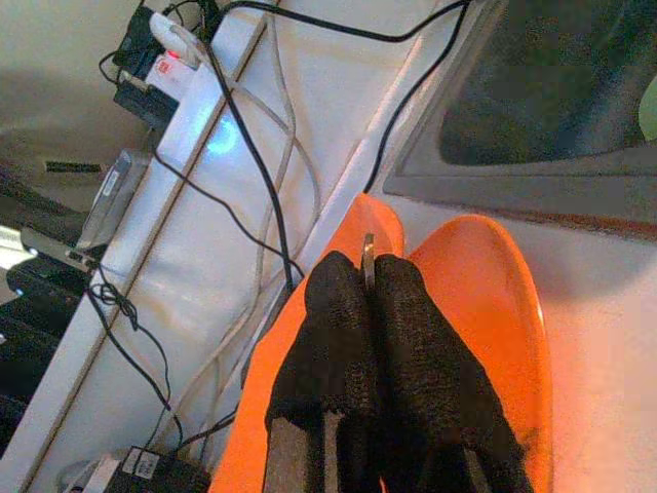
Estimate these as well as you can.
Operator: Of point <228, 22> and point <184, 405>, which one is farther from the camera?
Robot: Point <184, 405>.
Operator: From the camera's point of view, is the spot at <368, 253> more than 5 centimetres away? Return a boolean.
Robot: True
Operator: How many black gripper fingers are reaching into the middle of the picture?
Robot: Two fingers
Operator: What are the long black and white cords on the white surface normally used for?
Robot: They are normally used to carry electrical power or data between devices.
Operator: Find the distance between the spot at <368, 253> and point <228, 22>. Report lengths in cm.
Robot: 45.0 centimetres.
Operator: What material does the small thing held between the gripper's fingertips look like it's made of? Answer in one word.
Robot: Metal
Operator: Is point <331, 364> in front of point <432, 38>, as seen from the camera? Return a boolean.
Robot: True
